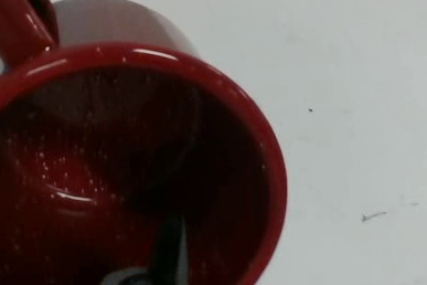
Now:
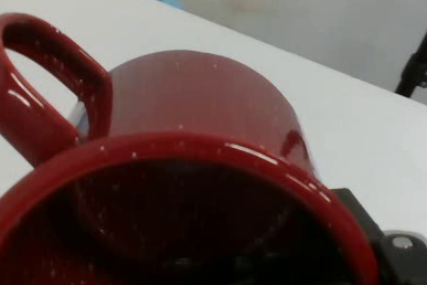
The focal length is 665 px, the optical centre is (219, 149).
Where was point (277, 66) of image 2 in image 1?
out of view
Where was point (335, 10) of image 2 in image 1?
out of view
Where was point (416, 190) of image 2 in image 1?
out of view
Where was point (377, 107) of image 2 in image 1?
out of view
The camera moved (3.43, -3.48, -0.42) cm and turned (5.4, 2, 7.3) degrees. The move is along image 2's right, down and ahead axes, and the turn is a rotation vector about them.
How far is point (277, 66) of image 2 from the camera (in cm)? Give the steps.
In image 1: out of view, so can't triangulate
Estimated depth ≈ 64.3 cm
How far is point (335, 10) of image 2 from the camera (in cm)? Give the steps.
In image 1: out of view, so can't triangulate
Estimated depth ≈ 109.3 cm
